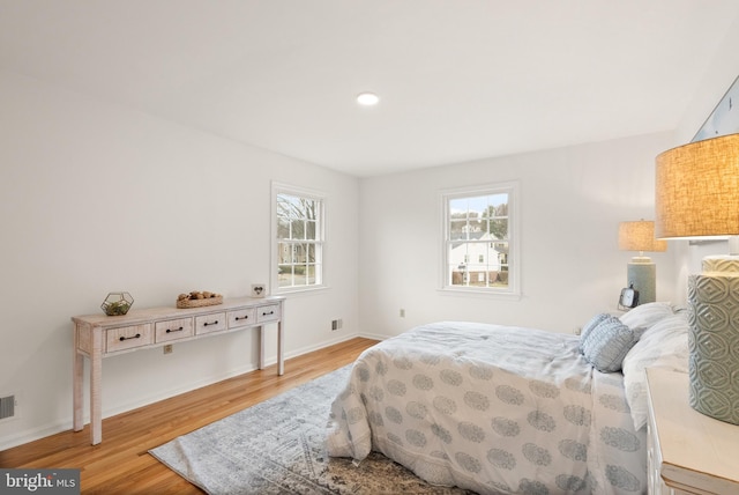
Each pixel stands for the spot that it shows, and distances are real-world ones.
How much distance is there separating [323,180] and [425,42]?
9.85 ft

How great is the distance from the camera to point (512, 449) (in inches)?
71.5

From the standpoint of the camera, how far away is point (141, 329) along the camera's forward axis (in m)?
2.61

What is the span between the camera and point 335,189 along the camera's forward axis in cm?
509

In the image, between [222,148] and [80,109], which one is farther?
[222,148]

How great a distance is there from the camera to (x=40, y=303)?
8.28 ft

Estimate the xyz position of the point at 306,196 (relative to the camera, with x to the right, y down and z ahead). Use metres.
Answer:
(-0.81, -0.66, 4.64)

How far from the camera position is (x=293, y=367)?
3.98 m

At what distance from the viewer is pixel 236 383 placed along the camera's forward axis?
11.5ft

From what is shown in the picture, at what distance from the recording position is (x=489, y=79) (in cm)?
247

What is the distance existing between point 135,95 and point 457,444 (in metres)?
3.29

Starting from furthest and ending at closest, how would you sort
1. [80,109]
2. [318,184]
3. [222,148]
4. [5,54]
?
1. [318,184]
2. [222,148]
3. [80,109]
4. [5,54]

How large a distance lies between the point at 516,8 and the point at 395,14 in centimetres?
60

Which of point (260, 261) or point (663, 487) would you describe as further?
point (260, 261)

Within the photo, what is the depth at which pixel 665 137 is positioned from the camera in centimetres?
345

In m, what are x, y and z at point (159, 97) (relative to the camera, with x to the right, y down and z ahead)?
(-1.63, -1.16, 2.79)

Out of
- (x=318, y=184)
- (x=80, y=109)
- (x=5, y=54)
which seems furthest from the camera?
(x=318, y=184)

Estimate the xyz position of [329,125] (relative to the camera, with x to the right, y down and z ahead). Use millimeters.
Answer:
(-372, -1136, 3344)

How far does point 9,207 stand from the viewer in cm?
241

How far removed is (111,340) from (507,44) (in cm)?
317

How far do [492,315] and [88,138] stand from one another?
14.3ft

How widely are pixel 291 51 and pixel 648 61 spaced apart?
2227 mm

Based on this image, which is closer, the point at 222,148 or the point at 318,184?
the point at 222,148
